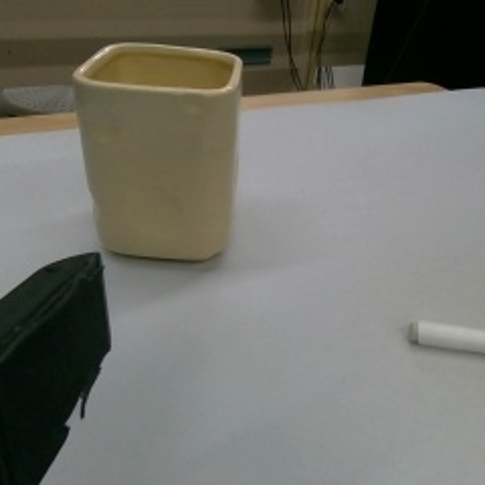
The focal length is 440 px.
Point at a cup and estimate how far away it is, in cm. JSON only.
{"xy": [156, 91], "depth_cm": 20.5}
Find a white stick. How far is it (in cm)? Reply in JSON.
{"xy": [433, 334], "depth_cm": 23.8}
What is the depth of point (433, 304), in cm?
26.7
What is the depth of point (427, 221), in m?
0.342
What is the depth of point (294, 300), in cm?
26.0
